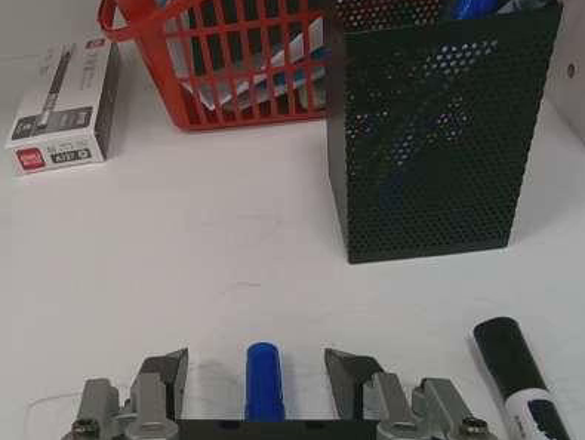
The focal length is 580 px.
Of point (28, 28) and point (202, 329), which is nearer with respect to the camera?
point (202, 329)

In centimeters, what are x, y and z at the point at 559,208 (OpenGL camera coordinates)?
(12.5, 0.5, -28.7)

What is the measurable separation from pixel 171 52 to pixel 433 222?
17.0cm

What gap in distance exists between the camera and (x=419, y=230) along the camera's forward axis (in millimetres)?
259

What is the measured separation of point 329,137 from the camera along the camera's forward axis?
0.290m

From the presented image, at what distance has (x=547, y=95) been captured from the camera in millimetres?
359

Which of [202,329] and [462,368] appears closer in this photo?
[462,368]

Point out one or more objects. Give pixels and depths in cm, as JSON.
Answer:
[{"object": "blue pen", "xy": [265, 382], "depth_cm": 20.7}]

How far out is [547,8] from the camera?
7.79 inches

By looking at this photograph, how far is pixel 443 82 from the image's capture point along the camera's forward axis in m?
0.213

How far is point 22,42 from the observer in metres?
0.480

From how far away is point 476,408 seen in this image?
212 millimetres

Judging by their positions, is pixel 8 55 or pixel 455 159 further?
pixel 8 55

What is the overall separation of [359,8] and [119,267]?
0.540ft

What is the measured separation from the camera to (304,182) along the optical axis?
0.318 m

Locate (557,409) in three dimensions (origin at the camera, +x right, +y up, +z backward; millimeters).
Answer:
(87, -63, -198)

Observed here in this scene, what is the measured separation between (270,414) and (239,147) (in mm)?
191

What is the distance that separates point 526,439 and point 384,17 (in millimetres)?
180
